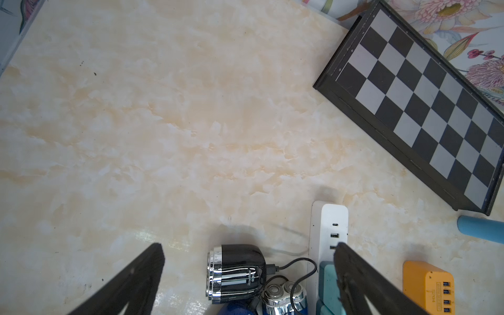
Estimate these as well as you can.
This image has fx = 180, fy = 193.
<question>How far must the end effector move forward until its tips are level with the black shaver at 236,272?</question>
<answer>About 2.2 in.</answer>
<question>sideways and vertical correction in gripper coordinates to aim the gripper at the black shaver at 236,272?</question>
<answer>Left 0.6 in, then down 4.4 in.</answer>
